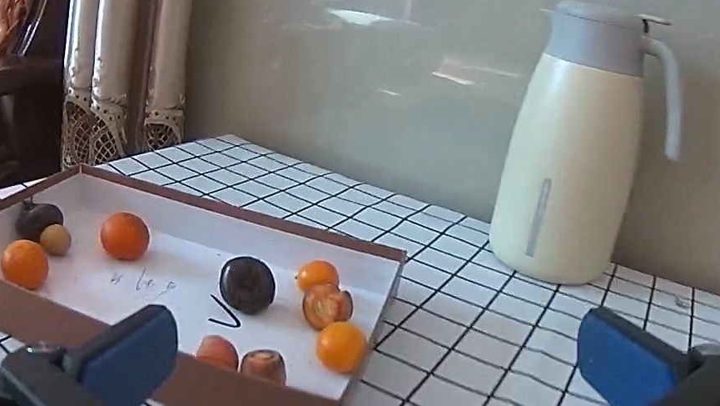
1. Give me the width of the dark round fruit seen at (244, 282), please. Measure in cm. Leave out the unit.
4.3
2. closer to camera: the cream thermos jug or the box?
box
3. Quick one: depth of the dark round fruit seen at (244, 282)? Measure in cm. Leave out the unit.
45.6
